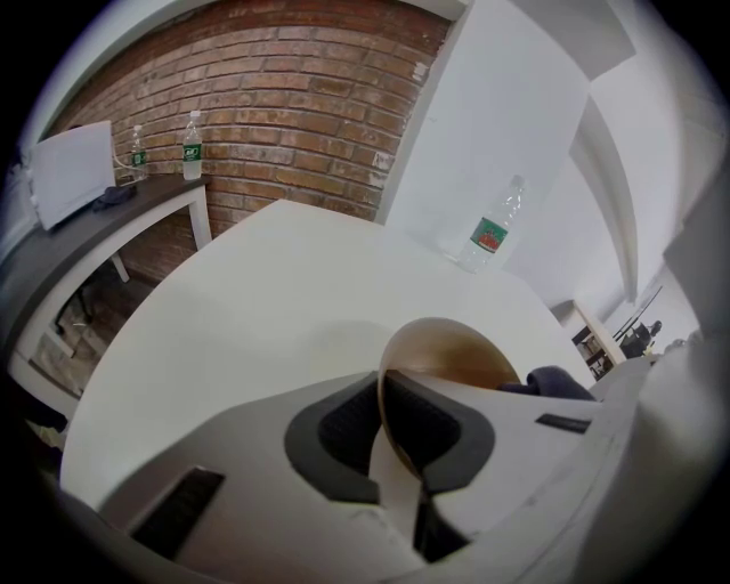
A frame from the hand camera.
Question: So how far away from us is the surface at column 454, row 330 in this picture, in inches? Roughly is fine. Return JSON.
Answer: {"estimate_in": 5}

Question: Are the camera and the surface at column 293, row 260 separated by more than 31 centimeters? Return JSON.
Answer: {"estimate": false}

